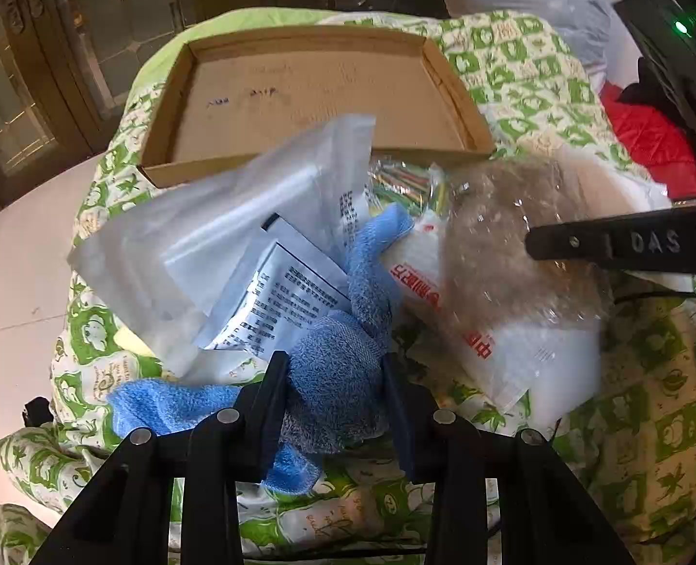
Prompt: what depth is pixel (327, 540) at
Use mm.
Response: Roughly 106 mm from the viewpoint.

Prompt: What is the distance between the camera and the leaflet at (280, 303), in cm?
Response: 12 cm, roughly.

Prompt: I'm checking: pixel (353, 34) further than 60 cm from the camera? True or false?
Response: False.

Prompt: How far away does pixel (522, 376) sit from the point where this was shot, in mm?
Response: I'd say 135 mm.

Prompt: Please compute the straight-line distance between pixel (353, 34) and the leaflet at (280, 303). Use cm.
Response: Straight line: 34 cm.

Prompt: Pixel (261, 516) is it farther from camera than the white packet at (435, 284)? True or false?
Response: False.

